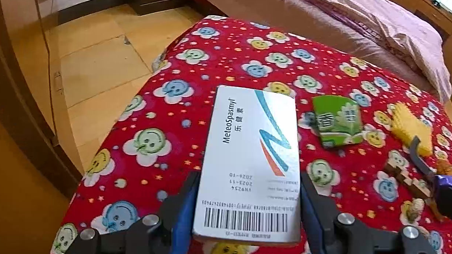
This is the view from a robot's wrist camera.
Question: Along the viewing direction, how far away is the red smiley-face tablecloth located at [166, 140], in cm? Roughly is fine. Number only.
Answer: 19

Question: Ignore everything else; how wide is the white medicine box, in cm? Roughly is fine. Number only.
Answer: 5

